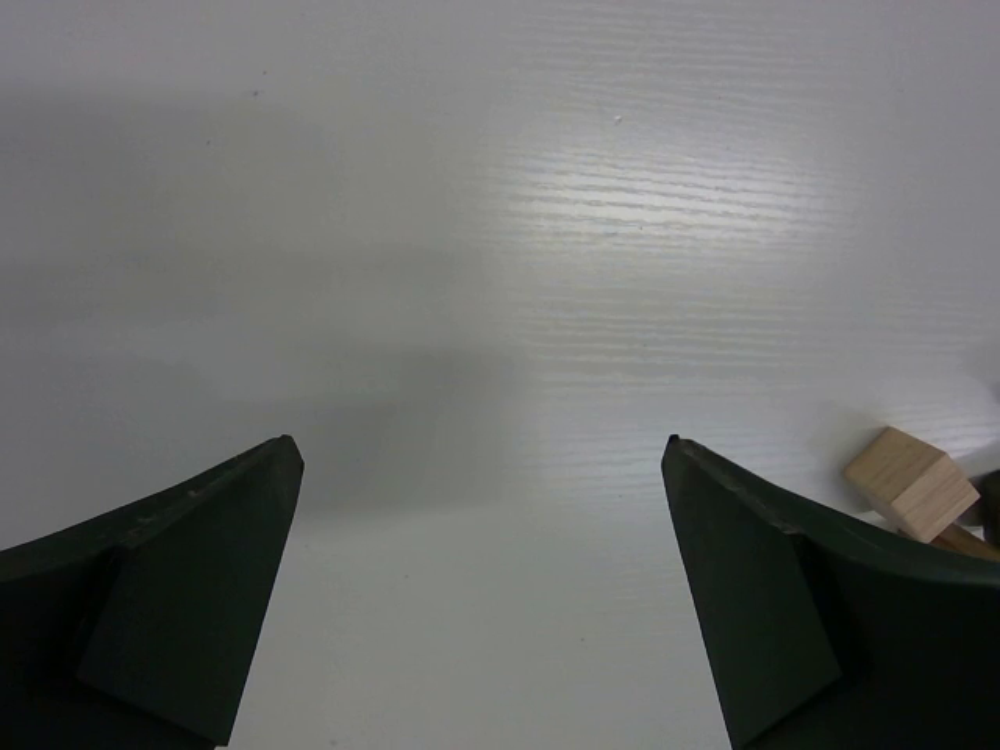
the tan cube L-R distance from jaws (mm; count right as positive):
167
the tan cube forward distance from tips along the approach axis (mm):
41
